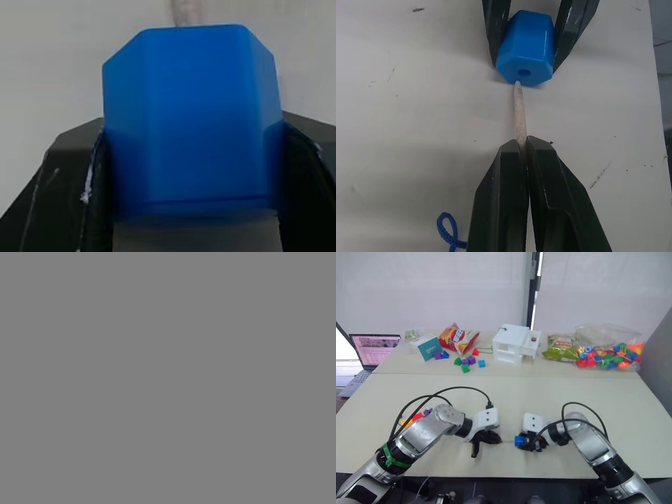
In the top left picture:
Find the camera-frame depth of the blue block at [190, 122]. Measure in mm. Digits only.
78
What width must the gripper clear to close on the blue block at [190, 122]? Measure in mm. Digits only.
31
